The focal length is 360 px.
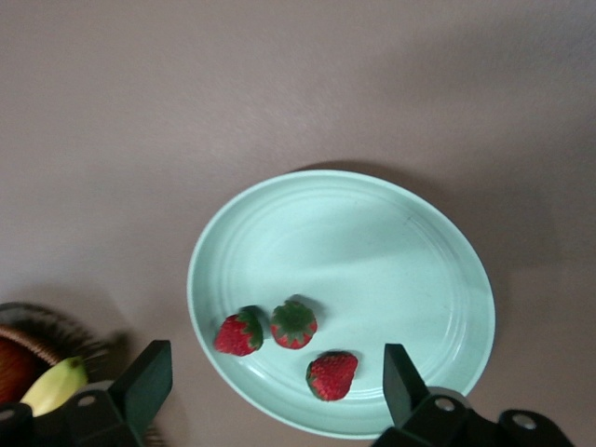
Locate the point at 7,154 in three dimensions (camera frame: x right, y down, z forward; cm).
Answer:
(-23.3, -5.8, 28.4)

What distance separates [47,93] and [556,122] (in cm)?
32.8

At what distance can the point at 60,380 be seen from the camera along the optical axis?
274mm

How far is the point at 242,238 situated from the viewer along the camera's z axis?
0.253 m

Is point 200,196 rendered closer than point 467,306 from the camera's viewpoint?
No

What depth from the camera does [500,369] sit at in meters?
0.244

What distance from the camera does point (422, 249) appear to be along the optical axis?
0.225 m

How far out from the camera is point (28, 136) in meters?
0.274

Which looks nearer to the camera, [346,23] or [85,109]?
[346,23]

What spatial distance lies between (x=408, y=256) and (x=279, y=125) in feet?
0.381

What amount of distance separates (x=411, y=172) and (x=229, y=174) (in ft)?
0.389

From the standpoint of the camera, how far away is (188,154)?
248mm

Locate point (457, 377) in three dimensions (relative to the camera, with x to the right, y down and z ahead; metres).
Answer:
(0.102, 0.097, 0.232)

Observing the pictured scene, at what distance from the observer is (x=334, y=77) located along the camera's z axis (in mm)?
209

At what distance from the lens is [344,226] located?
0.234 meters

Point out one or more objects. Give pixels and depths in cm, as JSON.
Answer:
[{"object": "plate", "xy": [372, 242], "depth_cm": 23.3}]

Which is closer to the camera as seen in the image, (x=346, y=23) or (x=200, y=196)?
(x=346, y=23)

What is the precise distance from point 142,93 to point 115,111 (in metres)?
0.026
